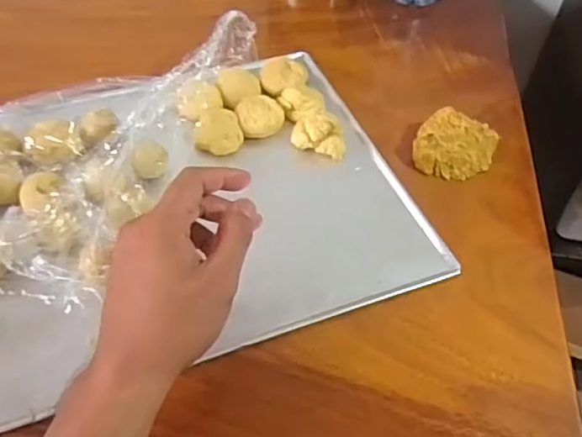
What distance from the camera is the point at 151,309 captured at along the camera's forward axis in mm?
310

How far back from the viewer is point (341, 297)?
0.46 meters

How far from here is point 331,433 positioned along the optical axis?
1.233ft

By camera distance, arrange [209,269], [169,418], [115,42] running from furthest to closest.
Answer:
[115,42] > [169,418] > [209,269]

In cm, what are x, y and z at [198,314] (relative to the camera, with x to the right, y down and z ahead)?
(-5.4, 5.6, 32.3)

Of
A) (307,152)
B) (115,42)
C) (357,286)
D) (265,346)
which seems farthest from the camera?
(115,42)

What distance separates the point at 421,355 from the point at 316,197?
174 mm

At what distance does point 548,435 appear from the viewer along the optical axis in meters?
0.38

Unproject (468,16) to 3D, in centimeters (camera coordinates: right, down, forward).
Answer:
(26.5, -30.3, 83.7)

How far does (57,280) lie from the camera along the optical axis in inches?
15.81

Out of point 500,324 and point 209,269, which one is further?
point 500,324

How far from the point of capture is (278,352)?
415mm

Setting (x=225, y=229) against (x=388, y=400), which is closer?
(x=225, y=229)

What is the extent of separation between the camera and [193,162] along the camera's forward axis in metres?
0.52

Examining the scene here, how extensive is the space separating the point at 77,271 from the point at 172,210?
0.383 feet

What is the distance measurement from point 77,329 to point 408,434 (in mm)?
238

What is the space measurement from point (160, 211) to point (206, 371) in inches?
5.17

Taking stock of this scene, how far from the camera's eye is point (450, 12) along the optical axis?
83.5 centimetres

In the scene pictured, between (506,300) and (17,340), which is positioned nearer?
(17,340)

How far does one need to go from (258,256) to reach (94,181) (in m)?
0.15

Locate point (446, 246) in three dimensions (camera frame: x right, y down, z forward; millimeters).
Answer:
(132, 24, 476)

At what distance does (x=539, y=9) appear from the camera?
34.26 inches

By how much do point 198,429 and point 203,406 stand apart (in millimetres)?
15
